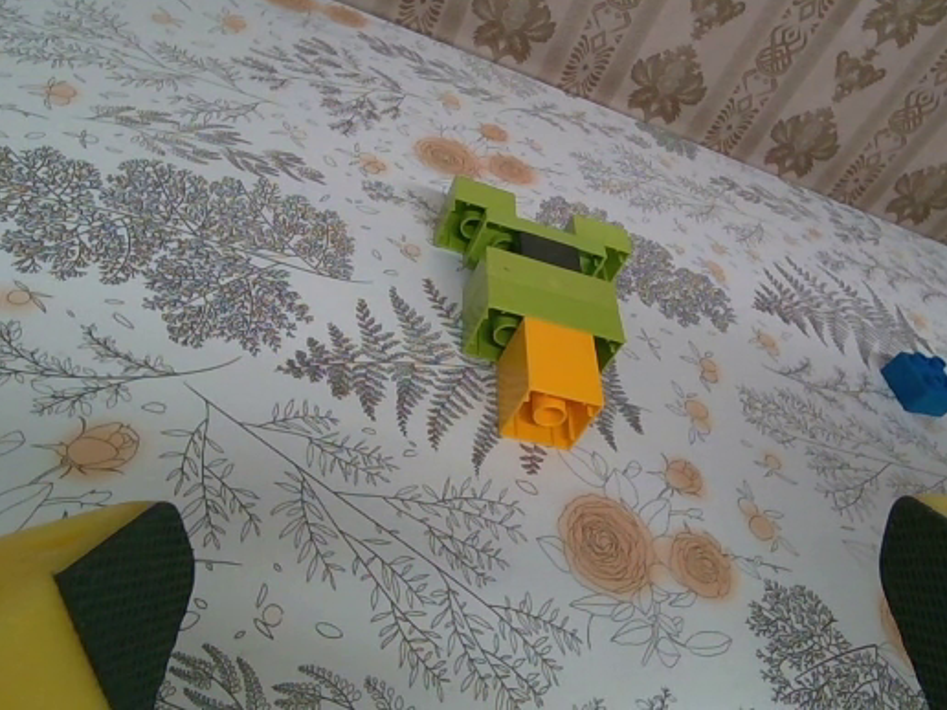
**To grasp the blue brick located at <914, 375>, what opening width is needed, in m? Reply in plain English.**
A grasp on the blue brick located at <914, 375> requires a jaw opening of about 0.03 meters.

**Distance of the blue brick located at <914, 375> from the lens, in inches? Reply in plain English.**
The range from the camera to the blue brick located at <914, 375> is 17 inches.

